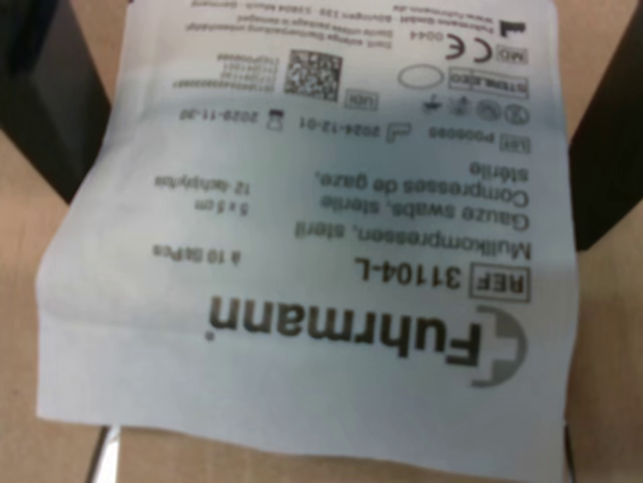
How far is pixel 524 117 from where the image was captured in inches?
3.52

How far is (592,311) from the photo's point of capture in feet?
0.36

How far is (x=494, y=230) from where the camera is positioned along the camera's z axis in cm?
8.0

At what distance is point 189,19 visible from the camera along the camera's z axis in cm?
9.5

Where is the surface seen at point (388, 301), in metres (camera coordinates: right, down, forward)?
(0.008, 0.008, 0.078)

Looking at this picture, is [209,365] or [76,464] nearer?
[209,365]

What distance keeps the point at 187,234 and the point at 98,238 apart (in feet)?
0.04

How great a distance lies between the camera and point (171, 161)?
3.37 inches

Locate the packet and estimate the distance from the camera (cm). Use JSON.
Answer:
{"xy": [312, 231], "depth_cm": 8.1}

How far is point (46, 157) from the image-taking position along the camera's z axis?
9.4 cm

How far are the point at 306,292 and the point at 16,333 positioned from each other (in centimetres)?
6.4

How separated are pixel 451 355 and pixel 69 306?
49 mm

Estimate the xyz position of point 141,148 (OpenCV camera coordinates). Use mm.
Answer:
(-26, -13, 88)

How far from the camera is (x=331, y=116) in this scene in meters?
0.09

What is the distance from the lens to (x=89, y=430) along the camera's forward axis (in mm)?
106
